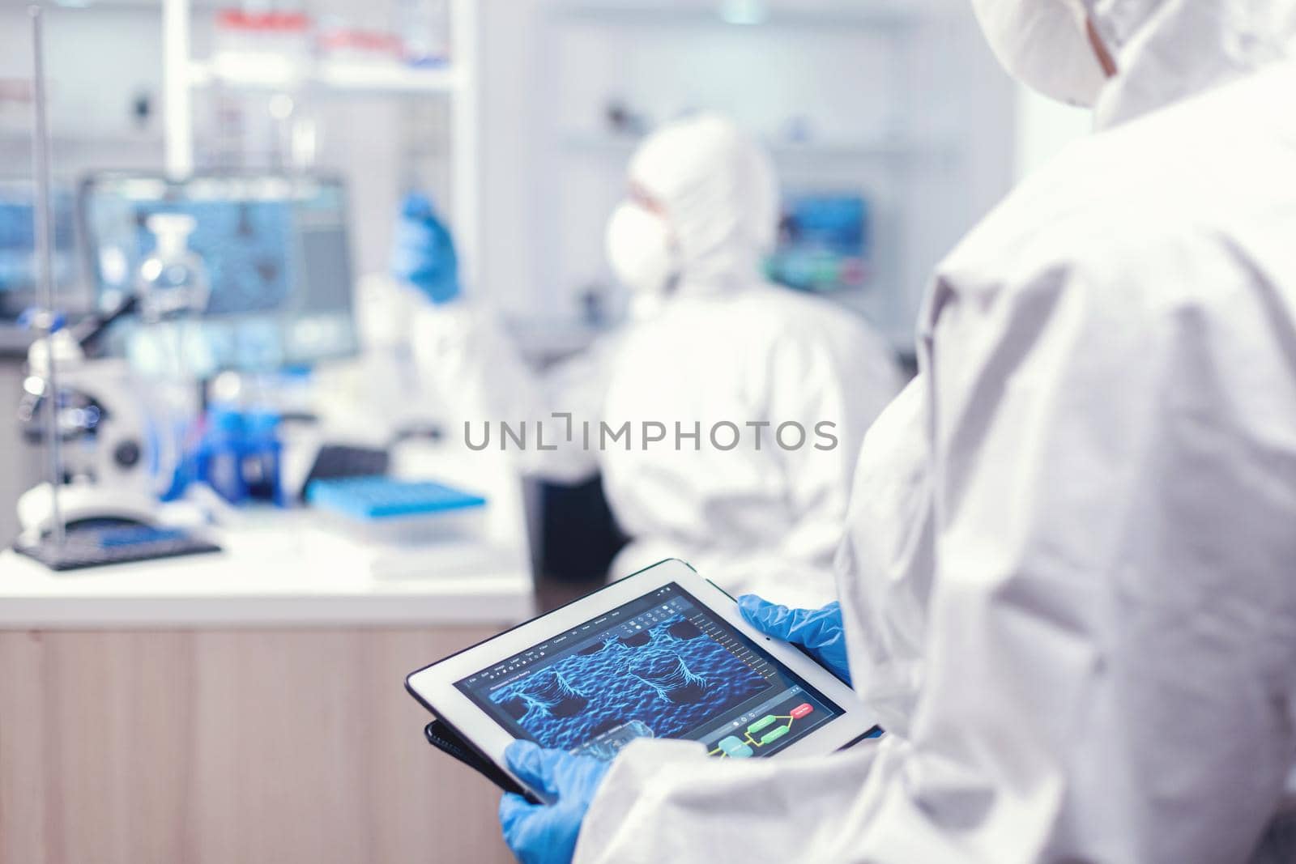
How broad is the blue latex glove seen at (x=425, y=252)? Use metres. Just the number.

0.10

What does the face mask seen at (x=641, y=248) measure lengthwise? Use metres. Just the number.

0.15

How far back from the lens is the blue latex glove seen at (x=425, y=252)? Use metres. Just the number.

3.00

Give me the depth of the face mask seen at (x=641, y=248). Use metres. Just the number.

2.86

